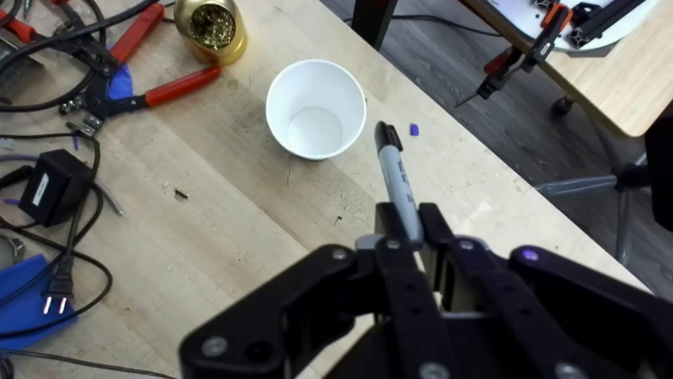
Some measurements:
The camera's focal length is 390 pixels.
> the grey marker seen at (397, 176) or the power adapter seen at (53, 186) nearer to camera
grey marker
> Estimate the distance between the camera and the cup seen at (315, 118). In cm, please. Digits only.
44.5
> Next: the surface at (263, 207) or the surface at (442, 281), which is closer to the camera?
surface at (442, 281)
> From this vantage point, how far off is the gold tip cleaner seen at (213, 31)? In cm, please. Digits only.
39.5
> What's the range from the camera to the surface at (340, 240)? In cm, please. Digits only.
43.6
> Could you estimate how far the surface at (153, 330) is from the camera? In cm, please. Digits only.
41.4
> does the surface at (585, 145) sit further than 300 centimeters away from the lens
no
